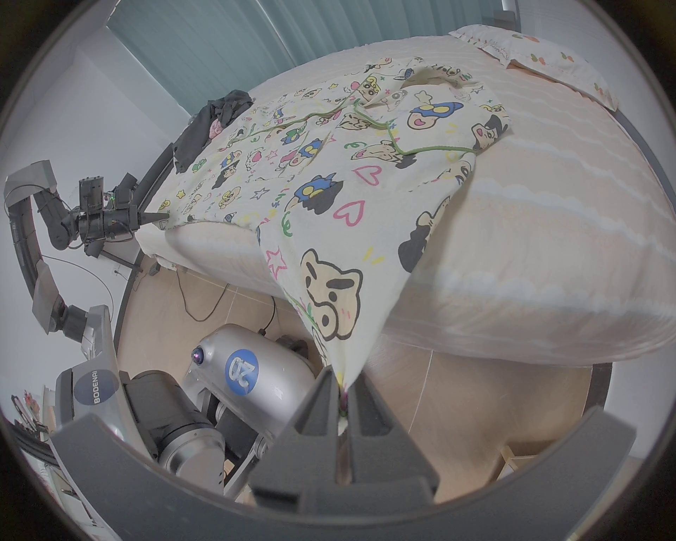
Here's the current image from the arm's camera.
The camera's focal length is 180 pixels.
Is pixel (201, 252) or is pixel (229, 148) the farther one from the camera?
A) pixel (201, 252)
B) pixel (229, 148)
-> B
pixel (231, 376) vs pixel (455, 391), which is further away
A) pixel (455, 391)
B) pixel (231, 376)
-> A
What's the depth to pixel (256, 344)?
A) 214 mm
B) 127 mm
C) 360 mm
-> C
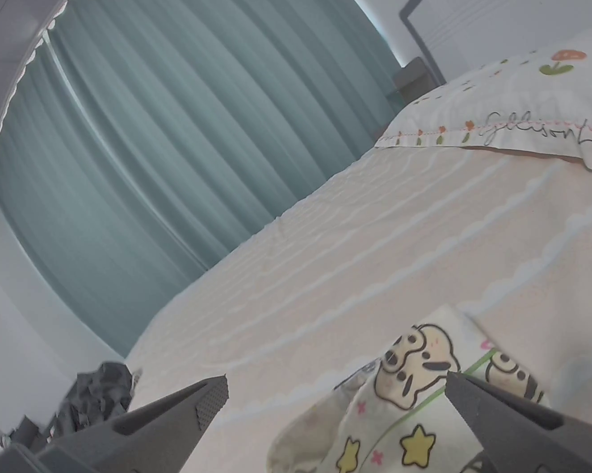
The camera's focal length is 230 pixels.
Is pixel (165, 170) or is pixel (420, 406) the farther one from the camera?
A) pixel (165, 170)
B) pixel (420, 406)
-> A
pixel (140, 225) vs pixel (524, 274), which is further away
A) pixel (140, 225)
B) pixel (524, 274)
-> A
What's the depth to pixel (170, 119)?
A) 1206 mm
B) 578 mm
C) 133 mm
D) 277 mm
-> A
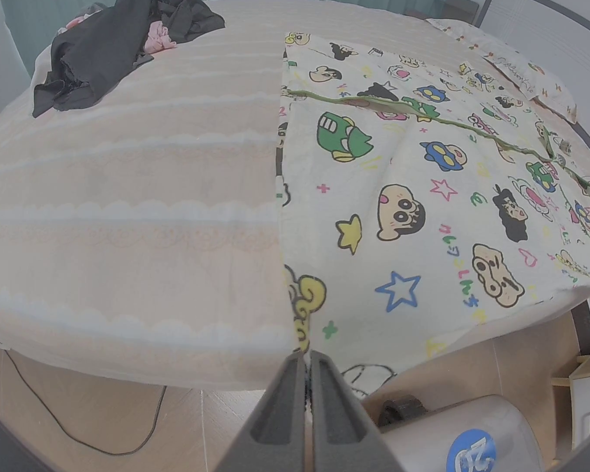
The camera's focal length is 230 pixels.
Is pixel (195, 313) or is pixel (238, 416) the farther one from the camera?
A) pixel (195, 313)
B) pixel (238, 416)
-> B
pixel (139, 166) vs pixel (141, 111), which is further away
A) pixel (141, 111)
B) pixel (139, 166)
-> A
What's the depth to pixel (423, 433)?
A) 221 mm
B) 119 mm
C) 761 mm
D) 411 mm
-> A
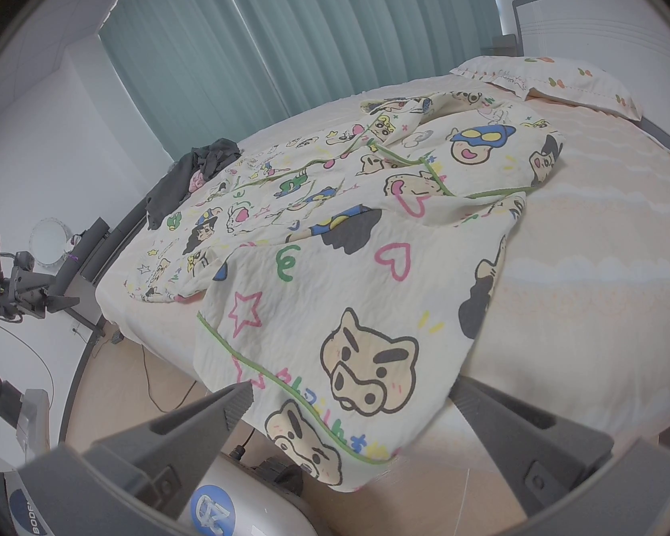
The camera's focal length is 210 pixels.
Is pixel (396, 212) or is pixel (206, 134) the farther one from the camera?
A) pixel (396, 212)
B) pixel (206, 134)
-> B
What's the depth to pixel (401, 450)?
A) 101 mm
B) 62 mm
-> B
